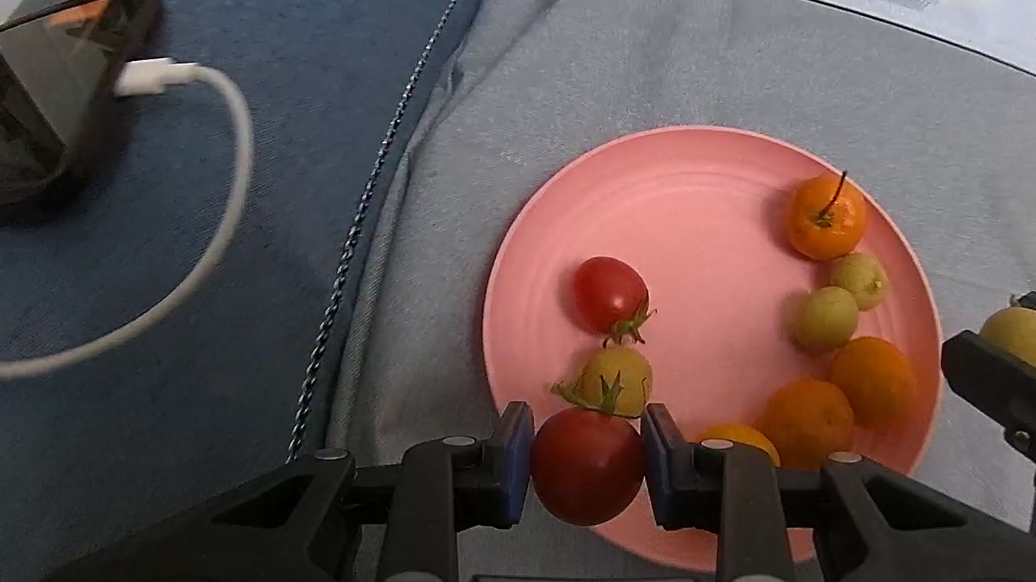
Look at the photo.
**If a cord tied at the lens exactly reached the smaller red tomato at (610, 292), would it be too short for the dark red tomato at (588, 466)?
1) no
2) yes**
1)

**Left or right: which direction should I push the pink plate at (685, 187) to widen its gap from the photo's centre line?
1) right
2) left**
1)

